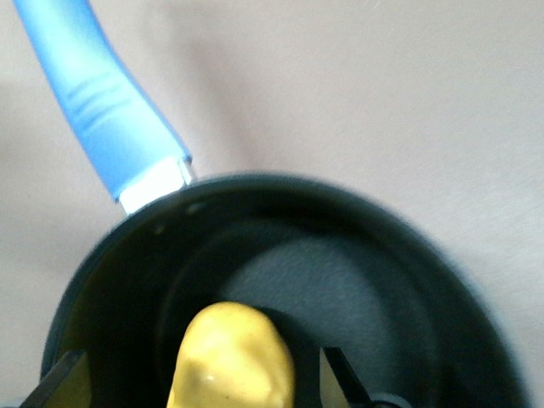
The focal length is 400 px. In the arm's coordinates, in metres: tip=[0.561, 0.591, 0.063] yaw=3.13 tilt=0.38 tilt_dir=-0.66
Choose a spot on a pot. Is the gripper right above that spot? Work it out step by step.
Pot: at (329, 303)
Going straight down, the gripper lands at: (211, 352)
Gap right in the image ≈ 0.048 m
Gap up in the image ≈ 0.017 m
Image right, in the arm's axes = (cos(yaw), sin(yaw)) = (cos(3.13), sin(3.13)) = (-1.000, 0.012)
Image up, in the arm's axes = (-sin(yaw), cos(yaw)) = (-0.012, -1.000)
Move = gap right * image right + gap up * image up = 0.048 * (-1.000, 0.012) + 0.017 * (-0.012, -1.000) = (-0.048, -0.016) m
Target = tip + move = (0.561, 0.591) + (-0.048, -0.016) = (0.513, 0.575) m
Length of the move = sqrt((-0.048)^2 + (-0.016)^2) = 0.051 m
Lined up (within 0.02 m)? 0.051 >= 0.02, so no
